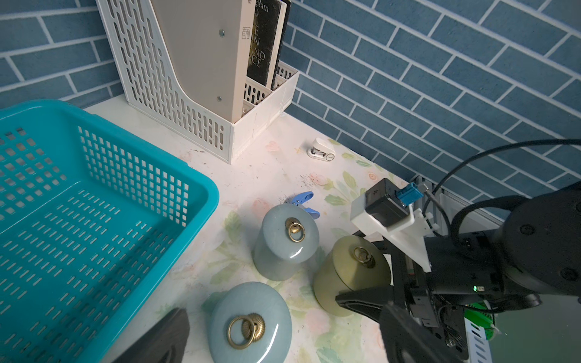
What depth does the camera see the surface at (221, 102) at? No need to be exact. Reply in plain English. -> In camera coordinates, the surface at (221, 102) has a depth of 344 mm.
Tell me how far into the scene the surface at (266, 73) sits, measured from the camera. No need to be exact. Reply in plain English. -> The camera sees the surface at (266, 73) at a depth of 473 mm.
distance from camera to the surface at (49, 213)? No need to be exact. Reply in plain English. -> Seen from the camera, the surface at (49, 213) lies at a depth of 284 mm.
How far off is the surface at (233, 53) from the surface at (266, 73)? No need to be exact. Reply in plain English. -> The distance of the surface at (266, 73) from the surface at (233, 53) is about 205 mm.
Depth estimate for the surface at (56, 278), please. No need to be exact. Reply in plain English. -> The distance between the lens and the surface at (56, 278) is 246 mm.
